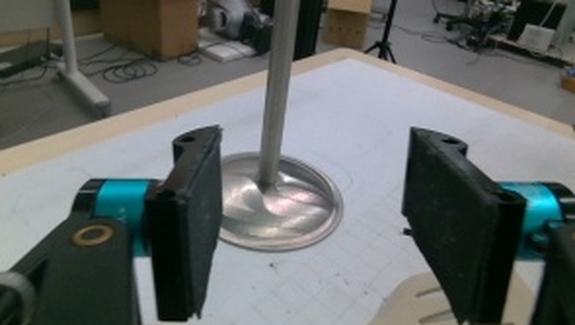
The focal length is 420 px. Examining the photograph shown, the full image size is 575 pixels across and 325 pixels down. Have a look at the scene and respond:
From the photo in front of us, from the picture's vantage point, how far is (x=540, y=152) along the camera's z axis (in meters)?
0.56

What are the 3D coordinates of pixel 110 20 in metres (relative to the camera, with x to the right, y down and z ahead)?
(-1.038, -0.833, 2.394)

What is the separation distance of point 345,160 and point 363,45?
2648mm

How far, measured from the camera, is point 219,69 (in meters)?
2.30

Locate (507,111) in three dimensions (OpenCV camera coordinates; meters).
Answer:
(0.357, -0.083, 0.693)

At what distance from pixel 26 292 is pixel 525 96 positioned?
298.6 centimetres

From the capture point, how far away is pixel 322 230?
0.38 metres

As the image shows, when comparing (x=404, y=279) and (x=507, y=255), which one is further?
(x=404, y=279)

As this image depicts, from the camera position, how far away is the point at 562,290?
0.06 metres

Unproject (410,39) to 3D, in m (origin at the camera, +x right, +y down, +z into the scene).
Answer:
(0.981, -0.986, 3.371)

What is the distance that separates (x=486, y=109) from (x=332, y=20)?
238.1 centimetres

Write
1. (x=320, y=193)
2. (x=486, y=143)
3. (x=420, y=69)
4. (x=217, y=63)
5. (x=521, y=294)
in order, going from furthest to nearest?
(x=420, y=69) > (x=217, y=63) > (x=486, y=143) > (x=320, y=193) > (x=521, y=294)

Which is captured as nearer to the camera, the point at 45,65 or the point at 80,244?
the point at 80,244

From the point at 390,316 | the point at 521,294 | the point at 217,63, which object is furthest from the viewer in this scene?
the point at 217,63

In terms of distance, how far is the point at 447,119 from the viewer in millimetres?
611

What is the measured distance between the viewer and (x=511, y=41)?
3455 mm

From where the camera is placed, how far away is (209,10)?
2.58 meters

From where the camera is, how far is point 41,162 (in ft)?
1.34

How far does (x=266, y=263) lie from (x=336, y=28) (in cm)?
276.8

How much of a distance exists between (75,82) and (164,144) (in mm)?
1608

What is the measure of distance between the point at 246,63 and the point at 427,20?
2358mm

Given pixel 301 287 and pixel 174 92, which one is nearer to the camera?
pixel 301 287

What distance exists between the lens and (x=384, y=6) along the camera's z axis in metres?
3.83
